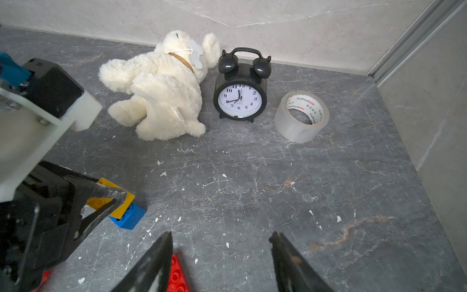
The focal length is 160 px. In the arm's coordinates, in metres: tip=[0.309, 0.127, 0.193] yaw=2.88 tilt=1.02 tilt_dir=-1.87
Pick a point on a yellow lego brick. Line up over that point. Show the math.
Yellow lego brick: at (117, 214)
Going straight down, the gripper lands at: (218, 248)
Gap right in the picture ≈ -0.131 m
Gap up in the picture ≈ 0.031 m
Picture right, in the arm's axes = (cos(yaw), sin(yaw)) = (cos(2.88), sin(2.88)) = (-0.966, 0.259)
Picture up, in the arm's axes = (-sin(yaw), cos(yaw)) = (-0.259, -0.966)
Move = gap right * picture right + gap up * picture up = -0.131 * (-0.966, 0.259) + 0.031 * (-0.259, -0.966) = (0.119, -0.064) m
New position = tip + move = (0.309, 0.127) + (0.119, -0.064) = (0.428, 0.063) m
Distance to move = sqrt(0.119^2 + (-0.064)^2) = 0.135 m
Lined up before the move (within 0.02 m)? 0.135 >= 0.02, so no
